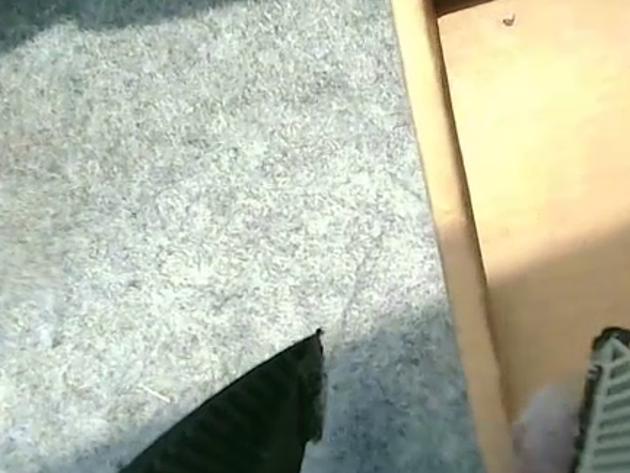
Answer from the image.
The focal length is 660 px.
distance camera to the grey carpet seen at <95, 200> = 0.166 m
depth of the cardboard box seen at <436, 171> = 0.107 m
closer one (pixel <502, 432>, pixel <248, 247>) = pixel <502, 432>
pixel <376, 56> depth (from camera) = 0.154 m
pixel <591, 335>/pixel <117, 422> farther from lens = pixel <117, 422>
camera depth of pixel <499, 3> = 0.147 m
